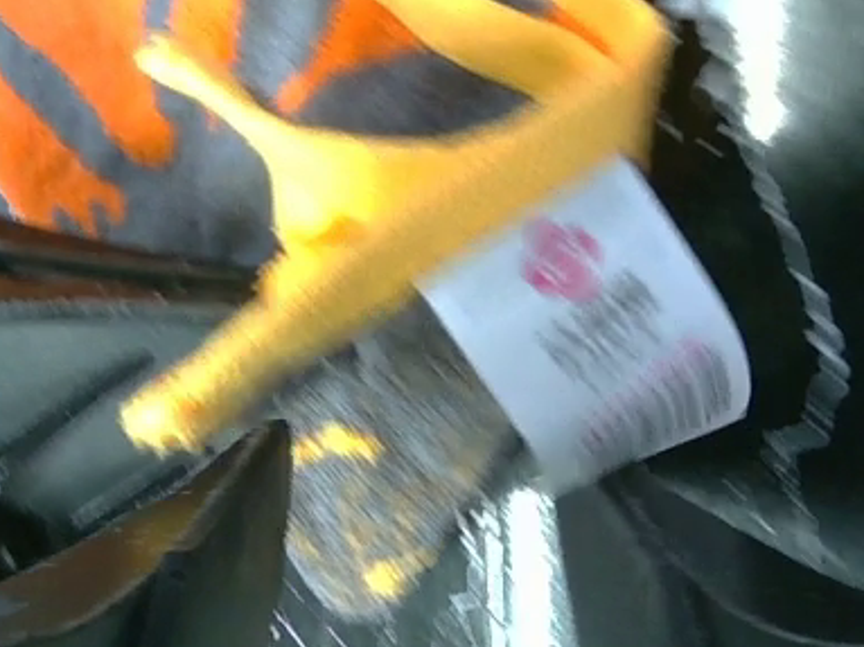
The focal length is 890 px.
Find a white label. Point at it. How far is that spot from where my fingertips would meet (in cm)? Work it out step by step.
Where the fingertips would meet: pixel (420, 445), depth: about 14.9 cm
White label: pixel (585, 314), depth: about 10.9 cm
Ahead = object depth - fingertip depth = 10.9 - 14.9 = -4.0 cm
Right of the fingertips: about 2.1 cm
Down from the fingertips: about -2.1 cm
Distance = sqrt(ahead^2 + right^2 + down^2) = sqrt((-4.0)^2 + 2.1^2 + (-2.1)^2) = 5.0 cm
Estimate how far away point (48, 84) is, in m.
0.215
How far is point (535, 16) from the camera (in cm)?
12.5
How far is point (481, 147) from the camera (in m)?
0.112
